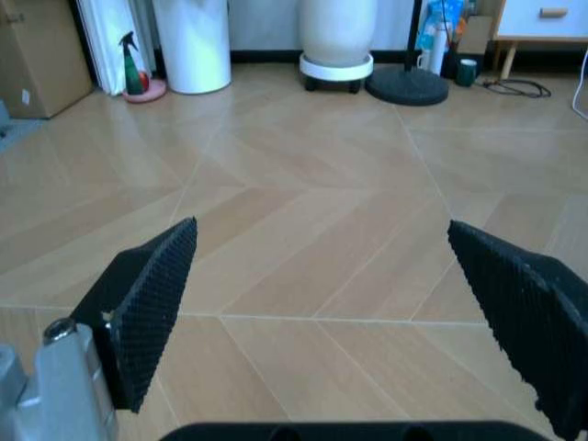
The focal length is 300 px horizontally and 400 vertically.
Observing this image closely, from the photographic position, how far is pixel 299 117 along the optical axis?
1320mm

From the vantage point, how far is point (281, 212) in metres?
0.857

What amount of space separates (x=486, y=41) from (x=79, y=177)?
1930 millimetres

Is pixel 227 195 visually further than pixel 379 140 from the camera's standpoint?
No

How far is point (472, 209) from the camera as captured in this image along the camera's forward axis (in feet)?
2.801

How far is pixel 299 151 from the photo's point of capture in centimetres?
111.1

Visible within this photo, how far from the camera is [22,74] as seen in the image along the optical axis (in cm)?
123.7

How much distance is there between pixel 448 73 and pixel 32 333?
1941mm

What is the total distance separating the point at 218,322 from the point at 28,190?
2.652 feet

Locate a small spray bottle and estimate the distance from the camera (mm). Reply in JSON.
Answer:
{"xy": [131, 63], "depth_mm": 1432}

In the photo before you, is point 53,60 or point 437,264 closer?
point 437,264

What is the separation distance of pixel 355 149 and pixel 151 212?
715 millimetres

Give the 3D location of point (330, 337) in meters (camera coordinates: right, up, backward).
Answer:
(0.075, -0.167, -0.580)

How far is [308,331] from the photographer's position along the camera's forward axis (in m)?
0.591

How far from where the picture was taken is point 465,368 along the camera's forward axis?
53.3 cm

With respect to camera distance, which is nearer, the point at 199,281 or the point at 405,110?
the point at 199,281

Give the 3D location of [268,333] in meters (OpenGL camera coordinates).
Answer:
(-0.045, -0.162, -0.587)

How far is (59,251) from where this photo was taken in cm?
75.5
